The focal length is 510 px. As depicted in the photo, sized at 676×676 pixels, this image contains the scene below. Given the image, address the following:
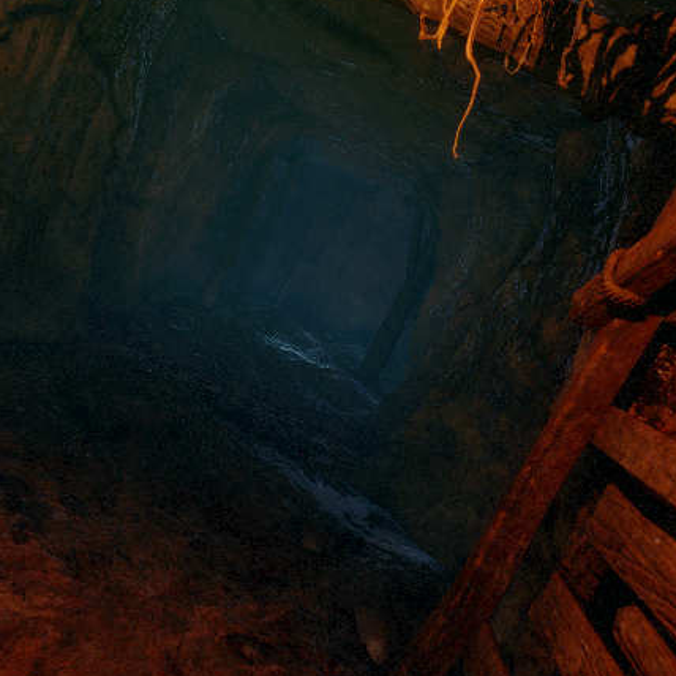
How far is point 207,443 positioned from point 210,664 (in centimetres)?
254

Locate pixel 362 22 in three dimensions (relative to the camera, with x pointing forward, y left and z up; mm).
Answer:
(4842, -234, 2942)

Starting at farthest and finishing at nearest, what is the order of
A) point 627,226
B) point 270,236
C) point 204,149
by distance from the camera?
point 270,236, point 204,149, point 627,226

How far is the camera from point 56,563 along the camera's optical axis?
3053 millimetres

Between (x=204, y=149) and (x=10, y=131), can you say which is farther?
(x=204, y=149)

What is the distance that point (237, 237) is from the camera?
11384 millimetres

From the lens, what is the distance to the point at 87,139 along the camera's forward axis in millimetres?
5668

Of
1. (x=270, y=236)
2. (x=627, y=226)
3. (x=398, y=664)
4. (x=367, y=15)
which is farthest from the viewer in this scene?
(x=270, y=236)

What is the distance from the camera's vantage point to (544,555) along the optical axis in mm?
3342

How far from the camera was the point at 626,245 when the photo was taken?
133 inches

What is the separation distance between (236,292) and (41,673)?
1230 cm

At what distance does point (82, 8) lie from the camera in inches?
183

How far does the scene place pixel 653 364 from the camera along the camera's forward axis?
2635 millimetres

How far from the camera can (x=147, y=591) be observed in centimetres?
312

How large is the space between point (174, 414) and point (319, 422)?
2.71m

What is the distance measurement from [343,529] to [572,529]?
2542 millimetres

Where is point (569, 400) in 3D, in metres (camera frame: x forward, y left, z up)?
(2.52, -1.16, -0.32)

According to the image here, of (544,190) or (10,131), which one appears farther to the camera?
(544,190)

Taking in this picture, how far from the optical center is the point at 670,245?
2.07 meters

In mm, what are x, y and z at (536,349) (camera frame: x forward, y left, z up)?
(4728, -1864, -118)

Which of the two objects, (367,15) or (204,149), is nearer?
(367,15)

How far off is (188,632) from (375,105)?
6968 millimetres

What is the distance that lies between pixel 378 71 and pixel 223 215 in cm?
743
